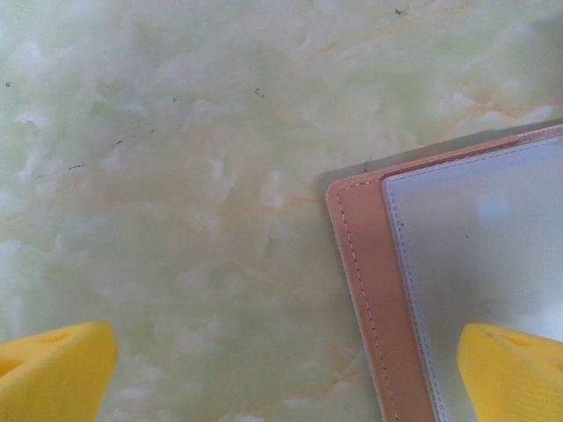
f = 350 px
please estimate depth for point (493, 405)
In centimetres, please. 7.9 centimetres
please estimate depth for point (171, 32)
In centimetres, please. 11.9 centimetres
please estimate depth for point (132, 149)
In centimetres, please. 11.7 centimetres
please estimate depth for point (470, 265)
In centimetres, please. 10.6 centimetres
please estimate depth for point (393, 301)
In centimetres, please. 10.6 centimetres
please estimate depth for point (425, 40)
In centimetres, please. 11.2 centimetres
